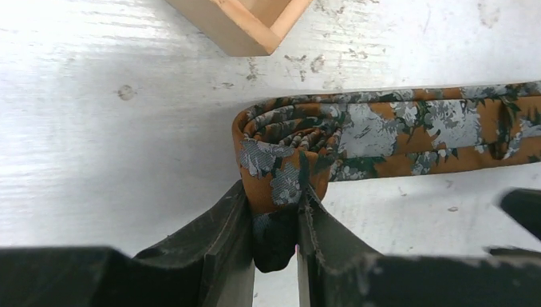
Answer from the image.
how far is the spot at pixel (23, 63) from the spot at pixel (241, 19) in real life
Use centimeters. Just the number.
9.4
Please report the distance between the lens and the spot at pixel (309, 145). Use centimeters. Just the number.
15.1
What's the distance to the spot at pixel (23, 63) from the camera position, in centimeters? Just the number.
14.3
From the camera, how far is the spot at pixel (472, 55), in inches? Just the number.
9.2
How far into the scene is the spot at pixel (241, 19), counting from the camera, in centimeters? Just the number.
11.8
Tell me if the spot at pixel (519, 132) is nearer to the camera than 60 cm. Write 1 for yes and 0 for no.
1
